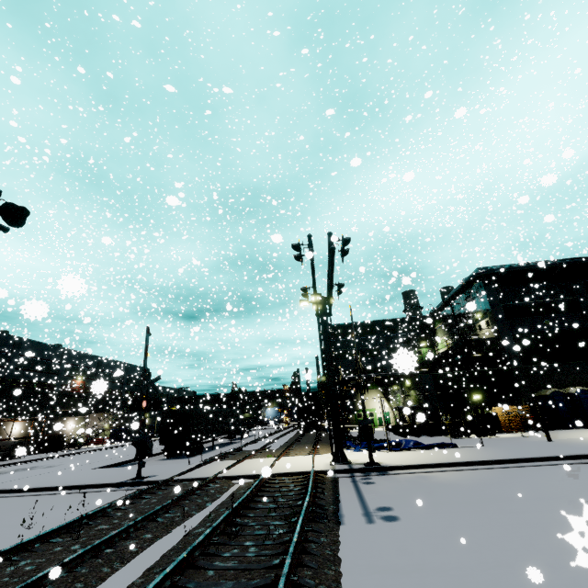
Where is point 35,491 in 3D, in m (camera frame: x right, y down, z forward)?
(-12.39, 9.44, 14.09)

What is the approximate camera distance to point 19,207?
8.22 metres

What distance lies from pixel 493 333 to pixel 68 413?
5895cm

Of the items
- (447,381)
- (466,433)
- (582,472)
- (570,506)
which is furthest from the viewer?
(447,381)

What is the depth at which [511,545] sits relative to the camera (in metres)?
5.77

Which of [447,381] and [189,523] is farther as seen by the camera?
[447,381]

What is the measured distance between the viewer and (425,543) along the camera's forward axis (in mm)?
6109

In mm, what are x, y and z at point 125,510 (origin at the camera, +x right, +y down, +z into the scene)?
(-5609, 7198, 9781)

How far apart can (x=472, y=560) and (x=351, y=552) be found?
7.23 feet

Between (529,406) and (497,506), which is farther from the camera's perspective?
(529,406)

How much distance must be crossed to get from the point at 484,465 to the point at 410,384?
61.7ft

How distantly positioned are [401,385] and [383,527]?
96.2 feet

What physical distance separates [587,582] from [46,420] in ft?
192

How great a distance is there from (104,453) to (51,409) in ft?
59.6

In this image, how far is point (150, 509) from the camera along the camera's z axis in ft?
31.8

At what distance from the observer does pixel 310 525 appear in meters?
7.04

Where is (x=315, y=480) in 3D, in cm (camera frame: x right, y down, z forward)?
(88, 756, 1195)

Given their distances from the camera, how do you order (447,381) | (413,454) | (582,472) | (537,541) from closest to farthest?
(537,541)
(582,472)
(413,454)
(447,381)

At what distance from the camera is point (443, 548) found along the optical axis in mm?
5828

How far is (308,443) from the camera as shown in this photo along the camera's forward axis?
2534cm

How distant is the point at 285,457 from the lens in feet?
58.3

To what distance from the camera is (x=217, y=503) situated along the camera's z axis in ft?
33.3

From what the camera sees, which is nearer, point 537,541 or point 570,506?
point 537,541
